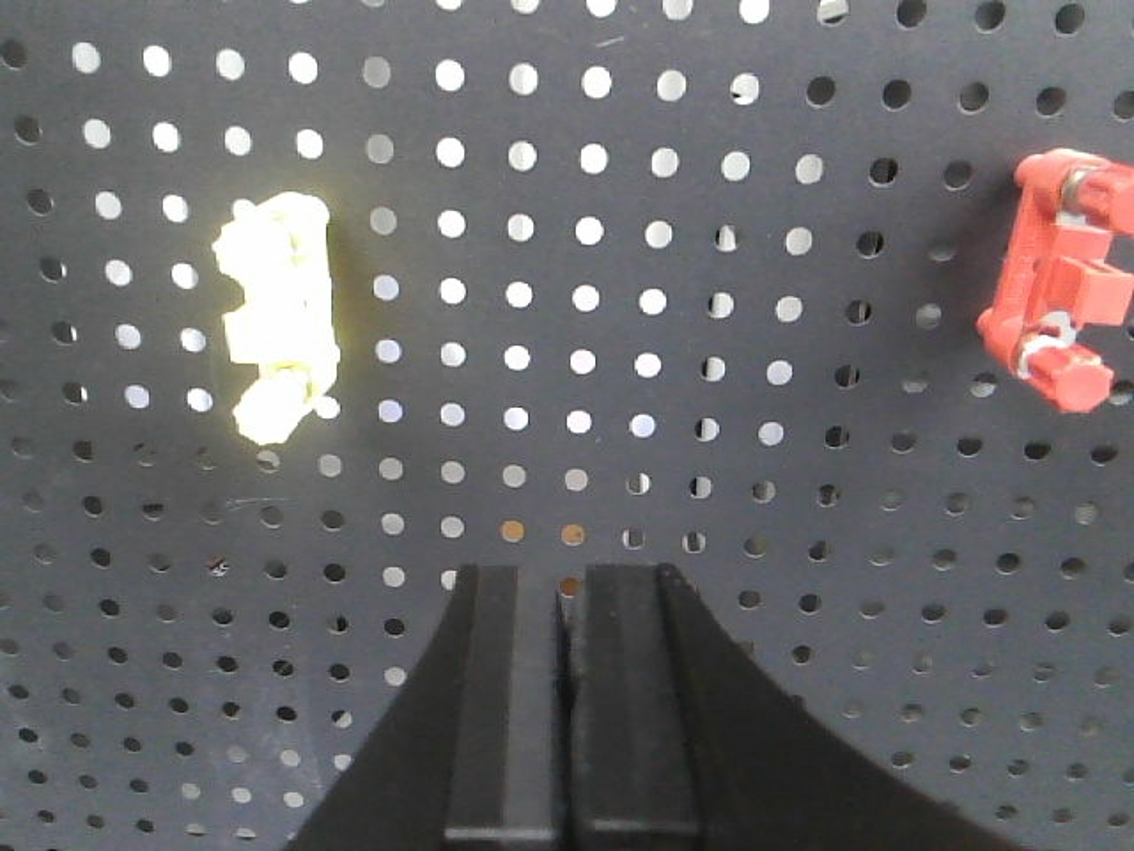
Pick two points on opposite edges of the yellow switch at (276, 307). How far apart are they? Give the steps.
True span ≈ 5.7 cm
Edge pixels: (268, 198), (287, 439)
Span in pixels = sqrt((287 - 268)^2 + (439 - 198)^2) = 242 px
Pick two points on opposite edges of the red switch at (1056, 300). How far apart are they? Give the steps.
True span ≈ 4.9 cm
Edge pixels: (1035, 388), (1091, 155)
Span in pixels = sqrt((1091 - 1035)^2 + (388 - 155)^2) = 240 px
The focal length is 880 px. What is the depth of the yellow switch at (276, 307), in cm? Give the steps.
Distance from the camera = focal length * true span / span in pixels = 880 * 5.7 / 242 = 20.7 cm
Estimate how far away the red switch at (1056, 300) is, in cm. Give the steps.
Distance from the camera = focal length * true span / span in pixels = 880 * 4.9 / 240 = 18.0 cm
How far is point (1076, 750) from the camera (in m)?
0.247
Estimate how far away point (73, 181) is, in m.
0.210
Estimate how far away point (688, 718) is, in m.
0.078
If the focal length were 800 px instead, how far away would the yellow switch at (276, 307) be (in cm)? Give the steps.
Distance from the camera = focal length * true span / span in pixels = 800 * 5.7 / 242 = 18.8 cm
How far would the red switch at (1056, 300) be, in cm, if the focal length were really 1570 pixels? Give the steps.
Distance from the camera = focal length * true span / span in pixels = 1570 * 4.9 / 240 = 32.1 cm
